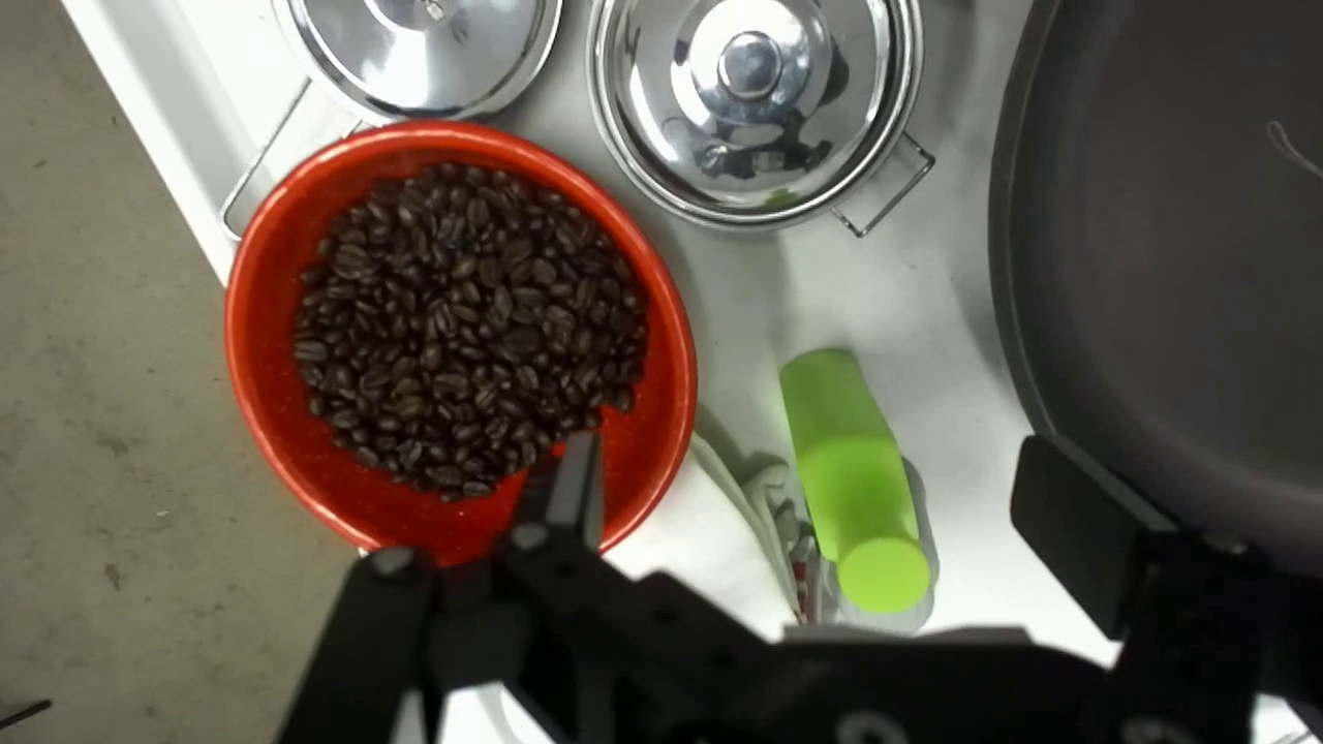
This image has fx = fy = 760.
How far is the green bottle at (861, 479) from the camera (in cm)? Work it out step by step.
True span ≈ 2.7 cm
Endpoints: (805, 494), (903, 469)
Span in pixels = √((903 - 805)² + (494 - 469)²) = 101 px
Depth = focal length · true span / span in pixels = 760 · 2.7 / 101 = 20.3 cm
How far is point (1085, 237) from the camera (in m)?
0.26
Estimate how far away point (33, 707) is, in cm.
151.1
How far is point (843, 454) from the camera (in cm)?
20.4
